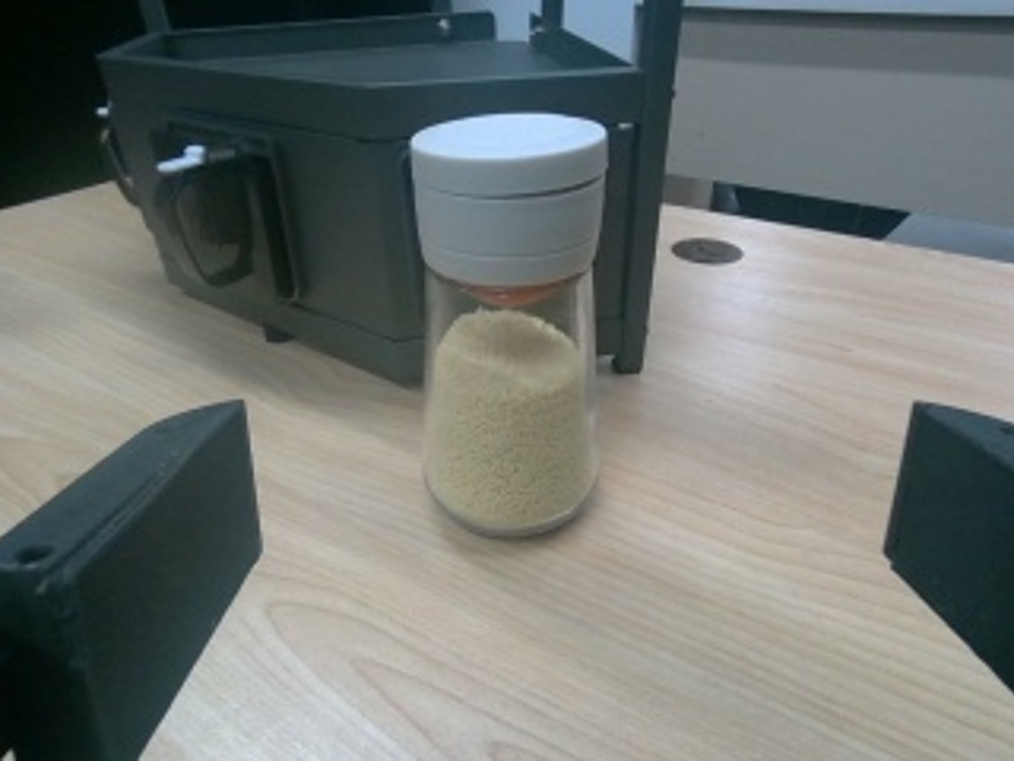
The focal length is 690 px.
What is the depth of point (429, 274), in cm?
23.3
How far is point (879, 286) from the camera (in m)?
0.465
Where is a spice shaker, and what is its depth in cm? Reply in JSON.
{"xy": [508, 166], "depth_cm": 19.1}
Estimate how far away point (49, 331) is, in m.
0.427
